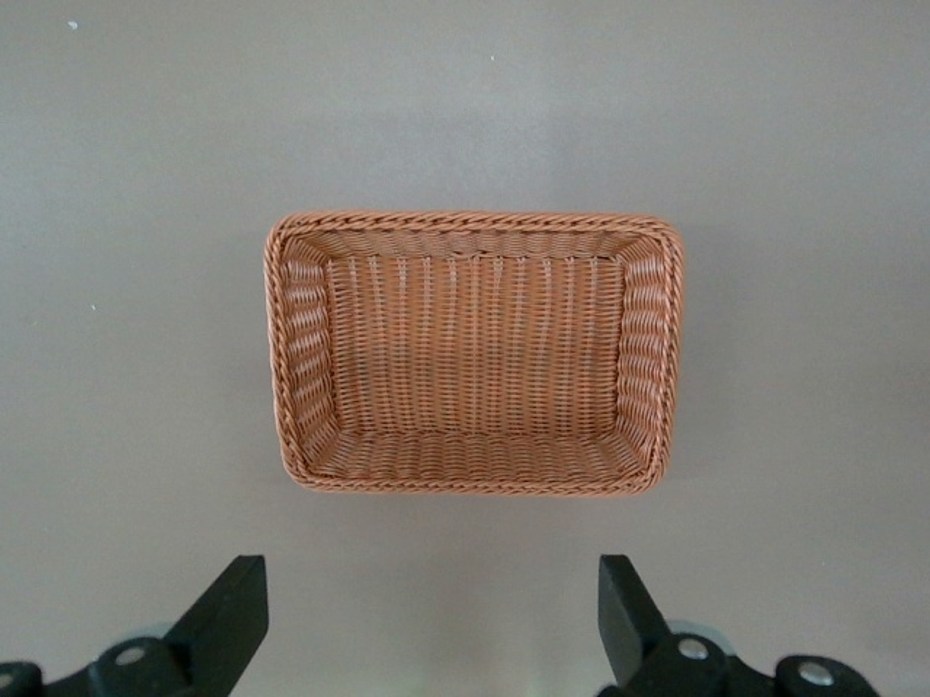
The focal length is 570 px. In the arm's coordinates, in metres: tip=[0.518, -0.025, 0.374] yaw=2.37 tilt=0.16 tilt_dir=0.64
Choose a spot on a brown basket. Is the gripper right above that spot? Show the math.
Brown basket: pixel (459, 352)
Spot straight below the gripper: (468, 323)
Gap right in the image: about -0.009 m
Gap up in the image: about -0.028 m
Image right, in the arm's axes = (cos(yaw), sin(yaw)) = (cos(2.37), sin(2.37)) = (-0.717, 0.697)
Image up, in the arm's axes = (-sin(yaw), cos(yaw)) = (-0.697, -0.717)
Move = gap right * image right + gap up * image up = -0.009 * (-0.717, 0.697) + (-0.028) * (-0.697, -0.717) = (0.026, 0.014) m
New position = tip + move = (0.518, -0.025) + (0.026, 0.014) = (0.544, -0.011) m
Length of the move = sqrt(0.026^2 + 0.014^2) = 0.030 m
Lined up (within 0.02 m)? 0.030 >= 0.02, so no
